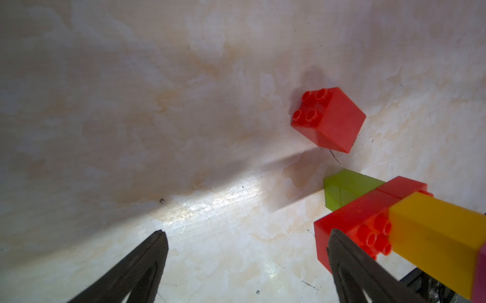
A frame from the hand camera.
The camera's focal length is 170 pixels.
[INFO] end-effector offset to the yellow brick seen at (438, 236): 10.8 centimeters right, then 0.2 centimeters up, then 0.1 centimeters forward.
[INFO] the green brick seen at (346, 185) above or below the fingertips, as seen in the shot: Above.
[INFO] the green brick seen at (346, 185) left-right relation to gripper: Right.
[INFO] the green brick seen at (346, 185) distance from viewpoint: 15.6 centimeters.
